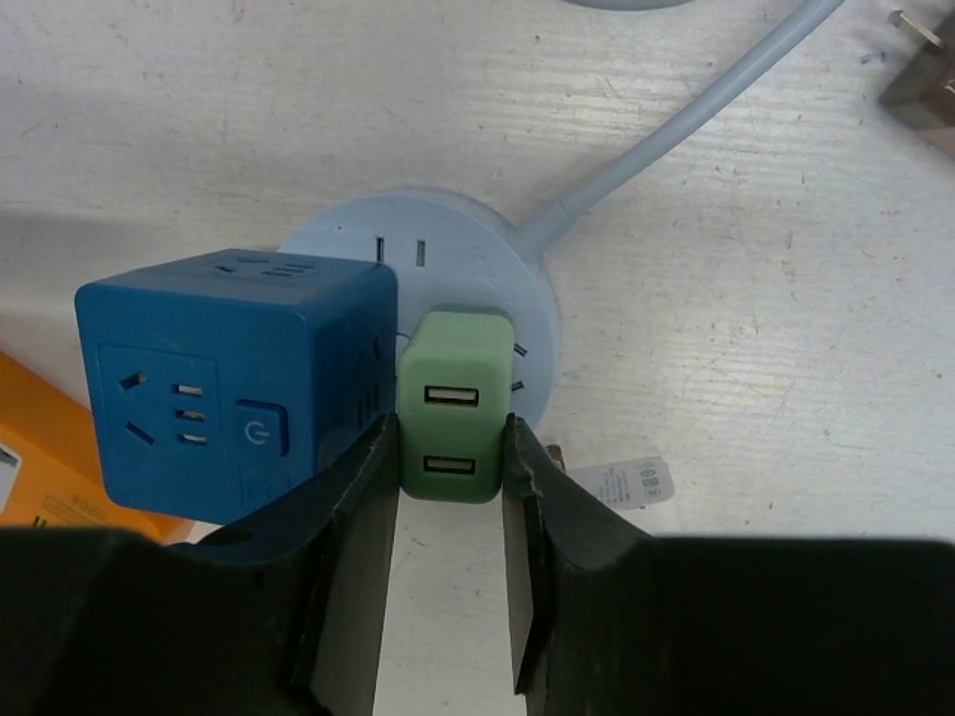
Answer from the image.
- If this shot were displayed unmirrored, unlike a selfie preview, is the blue cube socket on the left or right of the square green plastic plug?
- left
- Suppose the blue cube socket stays put and the square green plastic plug gets nudged away from it. Seen from the camera, does the square green plastic plug slide right or left?
- right
